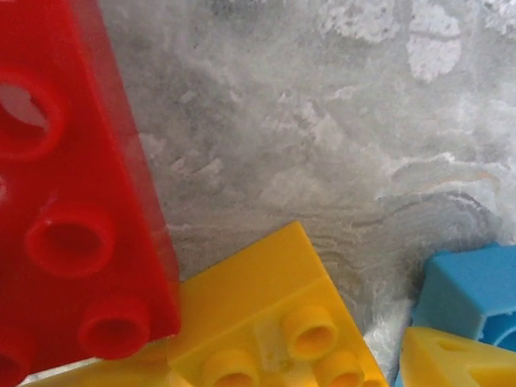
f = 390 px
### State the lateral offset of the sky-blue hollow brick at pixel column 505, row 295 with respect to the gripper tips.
For the sky-blue hollow brick at pixel column 505, row 295: 1.7 inches right.

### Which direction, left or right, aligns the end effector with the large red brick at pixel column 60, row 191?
From what I can see, left.

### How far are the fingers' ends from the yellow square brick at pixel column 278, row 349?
That's about 0.9 inches.

